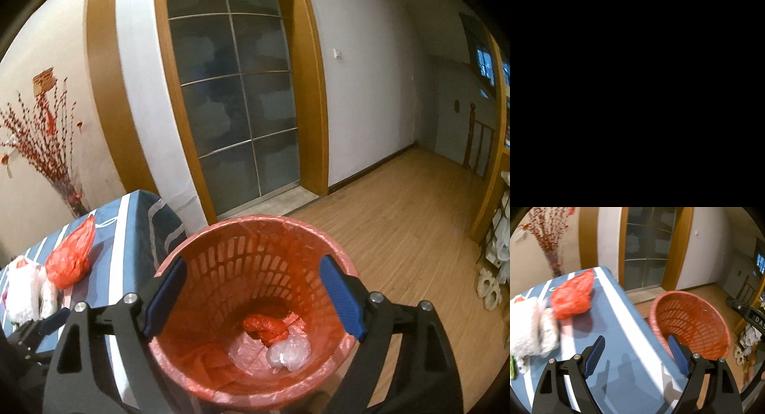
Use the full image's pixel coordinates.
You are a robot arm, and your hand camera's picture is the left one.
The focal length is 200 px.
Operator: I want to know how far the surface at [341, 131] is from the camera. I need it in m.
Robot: 1.45 metres
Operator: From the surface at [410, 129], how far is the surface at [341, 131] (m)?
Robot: 2.05 metres
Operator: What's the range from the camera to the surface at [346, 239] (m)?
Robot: 1.21 metres
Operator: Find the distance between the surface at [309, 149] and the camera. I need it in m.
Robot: 1.53 metres
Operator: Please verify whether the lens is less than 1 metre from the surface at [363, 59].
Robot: no
